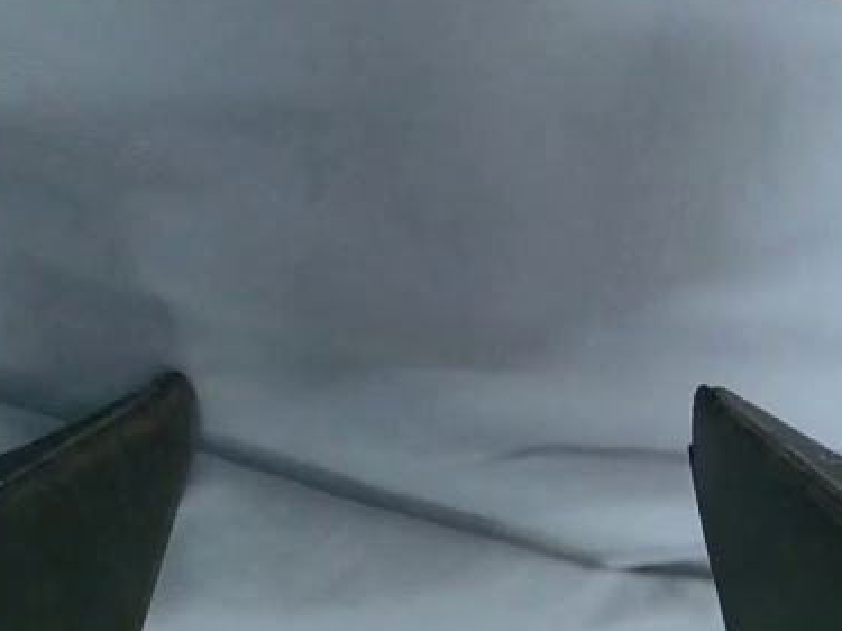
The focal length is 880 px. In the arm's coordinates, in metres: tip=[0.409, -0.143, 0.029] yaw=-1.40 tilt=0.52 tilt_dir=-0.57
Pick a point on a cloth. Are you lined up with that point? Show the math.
Cloth: at (452, 180)
Going straight down, the gripper lands at: (407, 352)
Offset right in the image ≈ 0.009 m
Offset up in the image ≈ 0.033 m
Image right, in the arm's axes = (cos(yaw), sin(yaw)) = (cos(-1.40), sin(-1.40)) = (0.170, -0.985)
Image up, in the arm's axes = (-sin(yaw), cos(yaw)) = (0.985, 0.170)
Move = offset right · image right + offset up · image up = 0.009 · (0.170, -0.985) + 0.033 · (0.985, 0.170) = (0.034, -0.003) m
Goal = tip + move = (0.409, -0.143) + (0.034, -0.003) = (0.443, -0.146) m
Distance to move = √(0.034² + (-0.003)²) = 0.034 m
Lined up (within 0.02 m)? 0.034 ≥ 0.02, so no
